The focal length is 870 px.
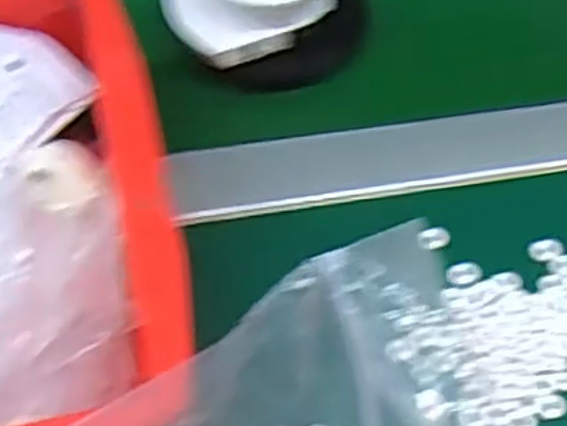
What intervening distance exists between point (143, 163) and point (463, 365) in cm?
15.5

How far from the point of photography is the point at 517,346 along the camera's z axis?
0.36 meters

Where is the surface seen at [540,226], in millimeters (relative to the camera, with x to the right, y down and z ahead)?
(122, 6, 409)

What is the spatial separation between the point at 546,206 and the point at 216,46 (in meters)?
0.18

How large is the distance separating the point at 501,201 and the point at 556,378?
0.325 ft

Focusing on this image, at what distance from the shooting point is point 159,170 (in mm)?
323

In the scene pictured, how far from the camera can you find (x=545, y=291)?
38.2cm

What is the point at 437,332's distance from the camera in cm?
37.0

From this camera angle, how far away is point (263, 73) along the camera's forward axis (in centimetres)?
44.8

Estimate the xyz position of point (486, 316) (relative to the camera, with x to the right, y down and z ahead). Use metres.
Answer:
(0.088, 0.045, 0.373)

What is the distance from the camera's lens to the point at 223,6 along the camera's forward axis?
1.431 ft

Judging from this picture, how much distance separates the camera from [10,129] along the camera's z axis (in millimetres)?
377

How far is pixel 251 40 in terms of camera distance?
17.14 inches

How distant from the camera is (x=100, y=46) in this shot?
1.163ft

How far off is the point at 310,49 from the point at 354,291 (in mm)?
198

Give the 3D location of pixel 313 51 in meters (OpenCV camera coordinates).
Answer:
(0.016, -0.081, 0.452)
